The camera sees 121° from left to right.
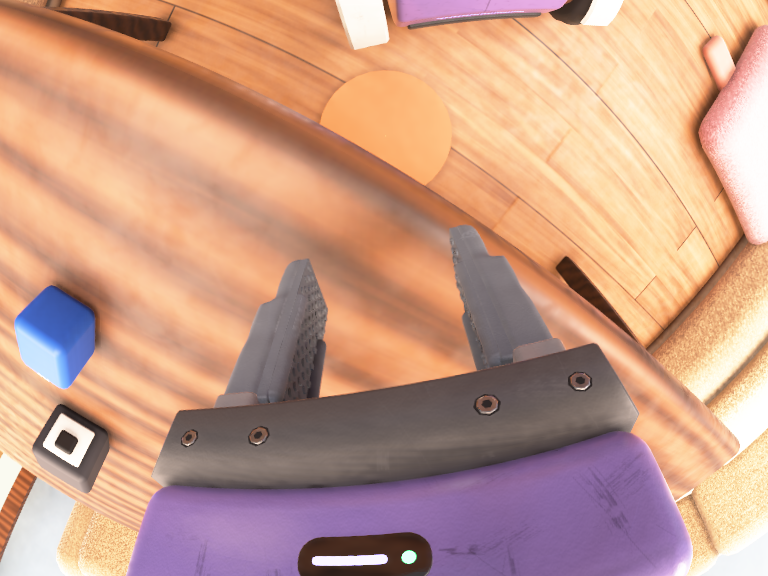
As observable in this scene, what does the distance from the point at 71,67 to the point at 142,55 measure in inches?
1.80

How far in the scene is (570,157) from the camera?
89.3cm

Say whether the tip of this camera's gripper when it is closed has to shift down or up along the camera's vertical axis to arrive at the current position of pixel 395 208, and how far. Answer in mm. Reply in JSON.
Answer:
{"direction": "up", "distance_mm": 31}

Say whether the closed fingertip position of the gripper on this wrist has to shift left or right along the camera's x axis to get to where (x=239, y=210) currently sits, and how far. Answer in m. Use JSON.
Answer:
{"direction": "left", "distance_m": 0.072}

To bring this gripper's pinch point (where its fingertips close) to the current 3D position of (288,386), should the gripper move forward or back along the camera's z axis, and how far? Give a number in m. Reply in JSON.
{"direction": "back", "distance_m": 0.052}

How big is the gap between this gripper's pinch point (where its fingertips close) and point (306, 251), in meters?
0.050

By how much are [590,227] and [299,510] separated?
3.916 ft

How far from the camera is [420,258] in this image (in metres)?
0.184

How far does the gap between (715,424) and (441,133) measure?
0.852 meters

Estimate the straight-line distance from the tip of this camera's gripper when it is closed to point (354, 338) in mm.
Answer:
72

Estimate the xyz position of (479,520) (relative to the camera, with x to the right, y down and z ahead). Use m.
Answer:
(0.013, 0.032, 0.042)

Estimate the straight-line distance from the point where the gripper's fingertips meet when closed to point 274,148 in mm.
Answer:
76

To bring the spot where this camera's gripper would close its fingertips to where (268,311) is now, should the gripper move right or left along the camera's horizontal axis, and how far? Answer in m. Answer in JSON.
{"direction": "left", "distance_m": 0.040}

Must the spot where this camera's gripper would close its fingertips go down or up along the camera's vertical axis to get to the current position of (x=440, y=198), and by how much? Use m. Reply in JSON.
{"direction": "up", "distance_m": 0.041}

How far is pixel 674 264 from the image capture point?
1086mm

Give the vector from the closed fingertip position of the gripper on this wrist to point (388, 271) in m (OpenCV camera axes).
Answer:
(0.002, -0.001, 0.035)

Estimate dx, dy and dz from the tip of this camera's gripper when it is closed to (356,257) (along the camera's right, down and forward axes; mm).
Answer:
(-14, -8, 30)

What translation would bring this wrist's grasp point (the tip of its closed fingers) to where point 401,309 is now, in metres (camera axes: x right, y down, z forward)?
(0.009, 0.019, 0.048)

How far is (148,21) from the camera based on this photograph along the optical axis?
561 mm

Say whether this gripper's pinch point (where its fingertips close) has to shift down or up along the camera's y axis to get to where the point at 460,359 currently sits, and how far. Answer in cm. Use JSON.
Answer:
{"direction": "down", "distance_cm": 5.3}
